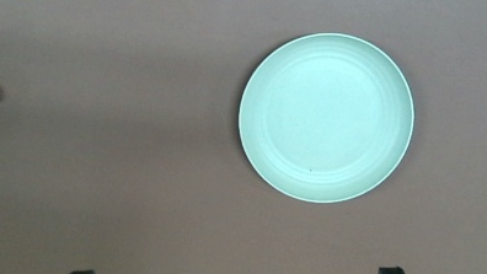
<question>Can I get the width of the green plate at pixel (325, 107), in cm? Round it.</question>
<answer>23 cm</answer>
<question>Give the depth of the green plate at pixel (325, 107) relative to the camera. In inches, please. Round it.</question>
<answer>25 in</answer>
